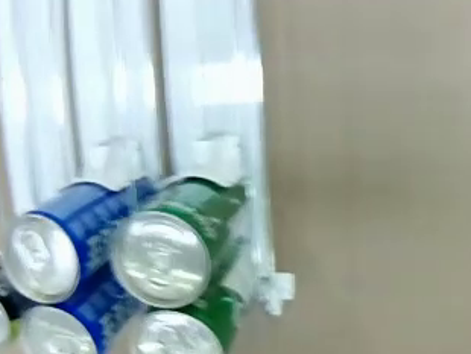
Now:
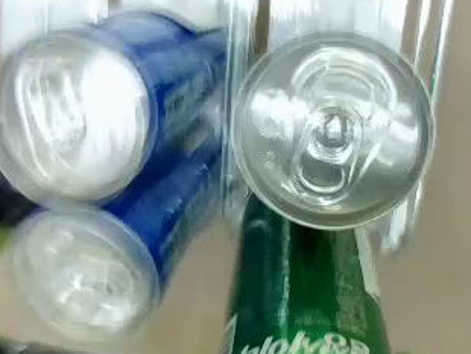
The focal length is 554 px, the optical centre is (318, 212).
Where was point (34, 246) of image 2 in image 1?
[30, 330]
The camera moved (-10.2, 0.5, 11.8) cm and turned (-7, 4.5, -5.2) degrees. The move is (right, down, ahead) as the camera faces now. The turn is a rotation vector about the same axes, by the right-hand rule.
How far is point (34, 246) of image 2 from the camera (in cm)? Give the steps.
In image 1: (30, 330)
Lens distortion: too large to triangulate
Depth by eye ≈ 15.7 cm
